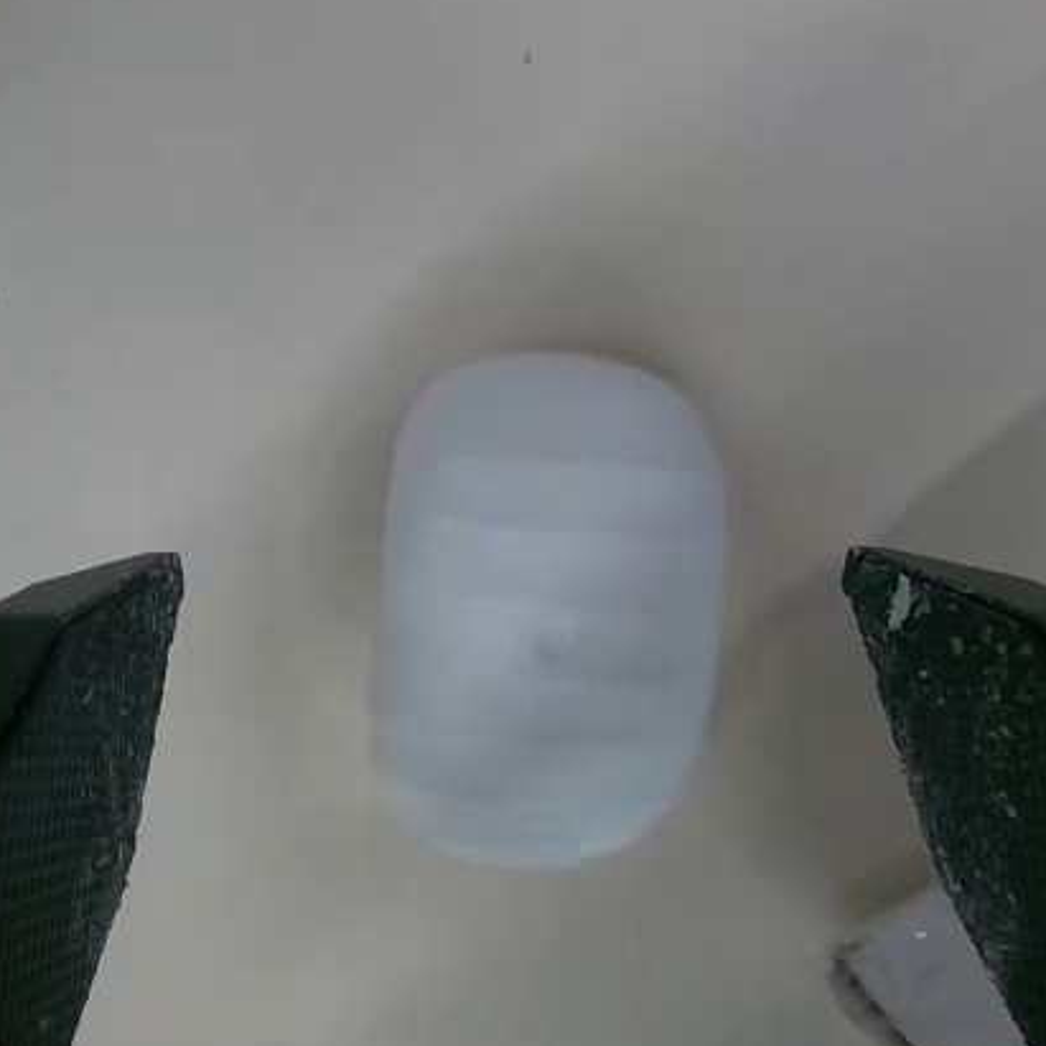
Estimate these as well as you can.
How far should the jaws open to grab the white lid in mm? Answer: ~40 millimetres
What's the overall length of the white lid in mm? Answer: ~62 millimetres
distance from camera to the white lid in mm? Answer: ~117 millimetres
